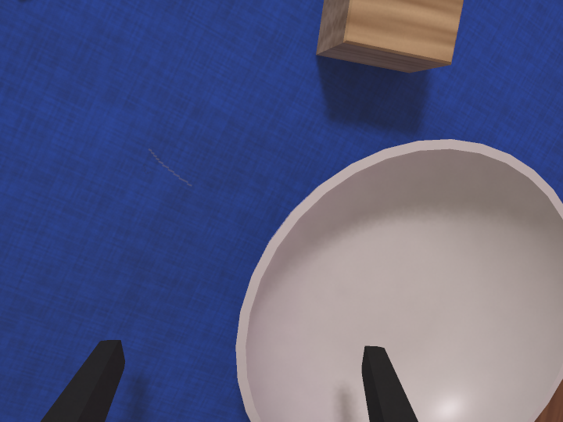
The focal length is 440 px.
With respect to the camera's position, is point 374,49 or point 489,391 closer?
point 374,49

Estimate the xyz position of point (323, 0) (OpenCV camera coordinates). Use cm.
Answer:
(1.4, -7.2, 15.2)

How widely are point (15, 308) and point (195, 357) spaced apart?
2.52 inches

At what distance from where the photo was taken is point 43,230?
145mm

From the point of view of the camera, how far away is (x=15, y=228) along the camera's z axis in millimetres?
143

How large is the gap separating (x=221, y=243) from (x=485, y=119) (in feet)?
0.375

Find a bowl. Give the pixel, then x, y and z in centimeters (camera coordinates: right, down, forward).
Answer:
(412, 288), at (5.3, 3.1, 17.9)

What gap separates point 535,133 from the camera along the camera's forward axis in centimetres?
18.3

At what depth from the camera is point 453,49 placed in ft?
0.452

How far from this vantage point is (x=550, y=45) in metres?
0.176

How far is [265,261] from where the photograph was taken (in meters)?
0.130

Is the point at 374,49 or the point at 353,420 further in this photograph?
the point at 353,420

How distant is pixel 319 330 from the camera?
173 mm

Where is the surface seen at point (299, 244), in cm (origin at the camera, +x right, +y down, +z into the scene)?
(0.6, 1.2, 15.5)

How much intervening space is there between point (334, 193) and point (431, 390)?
0.327 feet

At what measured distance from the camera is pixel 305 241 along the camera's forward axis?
157 mm

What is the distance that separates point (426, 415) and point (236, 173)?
0.125 meters

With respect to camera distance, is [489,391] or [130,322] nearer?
[130,322]

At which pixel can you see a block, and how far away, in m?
[390, 32], 0.132 m
